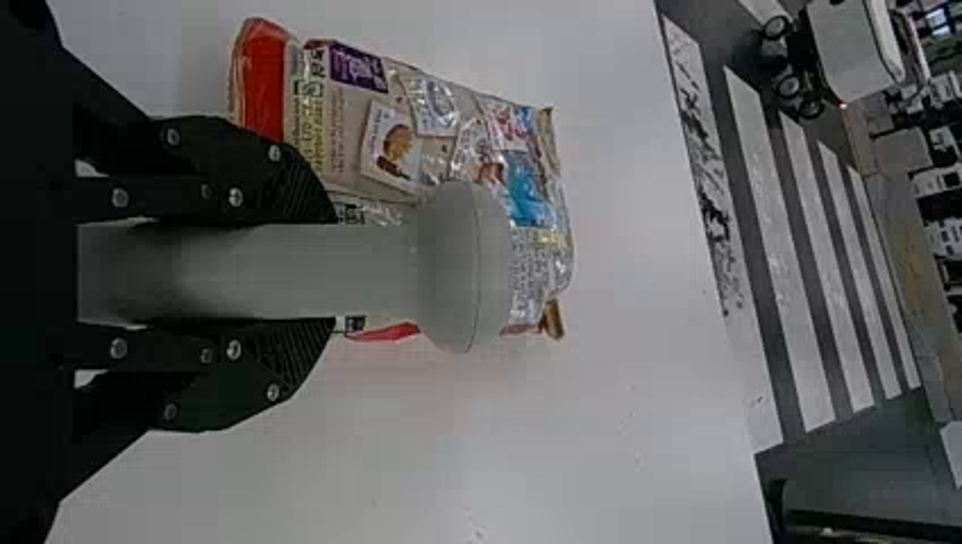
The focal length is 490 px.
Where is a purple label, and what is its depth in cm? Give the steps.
Location: (355, 66)
Edges: (333, 61), (383, 74)
Span in pixels = sqrt((383 - 333)**2 + (74 - 61)**2) = 52 px
Actual span ~ 2.5 cm
Distance = focal length * actual span / span in pixels = 490 * 2.5 / 52 = 23.6 cm
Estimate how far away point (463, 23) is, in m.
0.383
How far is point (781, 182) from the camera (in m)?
3.362
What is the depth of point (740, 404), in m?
0.531
